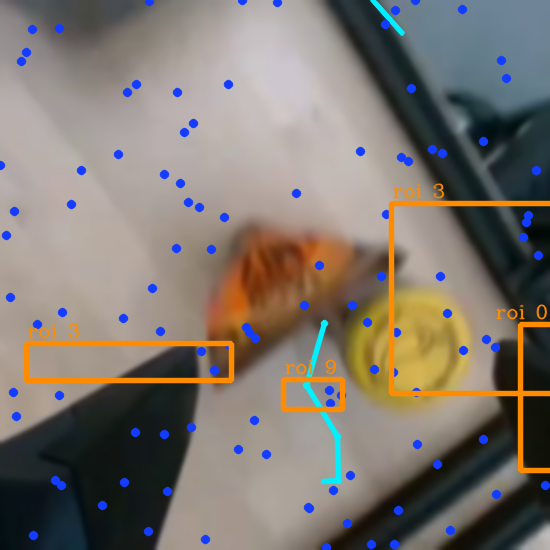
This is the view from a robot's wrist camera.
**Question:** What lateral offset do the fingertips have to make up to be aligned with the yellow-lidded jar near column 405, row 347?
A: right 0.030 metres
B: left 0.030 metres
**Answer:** A

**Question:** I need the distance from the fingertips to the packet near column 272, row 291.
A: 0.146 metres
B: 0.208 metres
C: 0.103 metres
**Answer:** C

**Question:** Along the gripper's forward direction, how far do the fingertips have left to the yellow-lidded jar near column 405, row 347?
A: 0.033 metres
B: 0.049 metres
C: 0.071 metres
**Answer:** C

